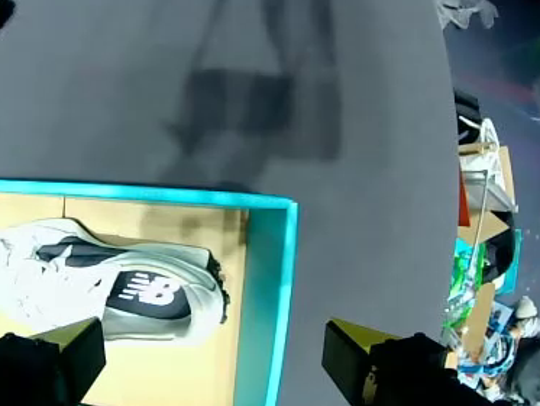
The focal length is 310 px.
Looking at this photo, what's the depth of the surface at 340,357 (centimetres)? 9.5 centimetres.
The surface at 296,137 is how far from the camera (centimetres)? 35.9 centimetres.
Can you see whether the surface at 71,210 or the surface at 446,237 is farther from the camera? The surface at 446,237.
How much further from the lens than the surface at 212,258 is the surface at 384,274 (centimetres)? 6.1 centimetres.
